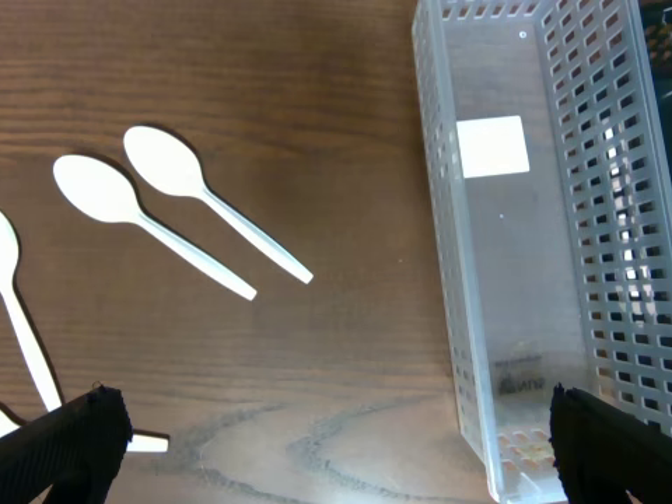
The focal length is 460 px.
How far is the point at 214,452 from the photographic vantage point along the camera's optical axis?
0.319 meters

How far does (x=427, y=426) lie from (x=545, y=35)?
31.2 centimetres

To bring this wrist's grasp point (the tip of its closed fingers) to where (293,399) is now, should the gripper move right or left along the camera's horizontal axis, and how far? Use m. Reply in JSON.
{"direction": "left", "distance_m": 0.029}

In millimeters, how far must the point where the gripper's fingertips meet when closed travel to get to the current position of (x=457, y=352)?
244

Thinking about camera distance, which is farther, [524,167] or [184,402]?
[524,167]

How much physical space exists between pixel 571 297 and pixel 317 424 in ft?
0.697

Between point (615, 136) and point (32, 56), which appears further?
point (32, 56)

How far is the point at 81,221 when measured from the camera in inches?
12.98

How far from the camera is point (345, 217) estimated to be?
341 mm

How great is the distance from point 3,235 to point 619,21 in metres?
0.437

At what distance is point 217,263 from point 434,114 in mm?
186

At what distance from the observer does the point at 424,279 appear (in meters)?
0.340

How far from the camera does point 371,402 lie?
32.9 centimetres

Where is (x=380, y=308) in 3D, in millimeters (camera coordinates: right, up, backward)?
(32, -42, -336)

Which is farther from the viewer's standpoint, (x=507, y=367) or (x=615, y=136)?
(x=507, y=367)

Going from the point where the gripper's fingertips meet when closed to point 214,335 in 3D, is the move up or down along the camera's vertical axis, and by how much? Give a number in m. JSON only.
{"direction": "down", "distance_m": 0.026}

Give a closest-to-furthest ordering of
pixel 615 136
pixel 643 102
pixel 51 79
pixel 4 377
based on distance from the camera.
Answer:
pixel 643 102 → pixel 615 136 → pixel 4 377 → pixel 51 79

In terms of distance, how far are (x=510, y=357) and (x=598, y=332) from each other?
65mm

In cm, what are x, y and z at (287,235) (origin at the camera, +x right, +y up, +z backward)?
(-3.6, 1.2, -33.7)

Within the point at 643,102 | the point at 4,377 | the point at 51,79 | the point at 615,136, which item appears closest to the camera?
the point at 643,102

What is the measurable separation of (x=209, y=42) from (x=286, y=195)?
13.4 cm

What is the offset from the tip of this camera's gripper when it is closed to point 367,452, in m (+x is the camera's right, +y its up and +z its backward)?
(0.024, -0.110, -0.230)

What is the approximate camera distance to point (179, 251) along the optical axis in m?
0.331

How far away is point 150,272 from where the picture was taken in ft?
1.079

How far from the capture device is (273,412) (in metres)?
0.324

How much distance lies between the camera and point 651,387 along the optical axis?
0.283m

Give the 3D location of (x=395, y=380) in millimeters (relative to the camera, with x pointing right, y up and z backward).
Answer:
(43, -93, -331)
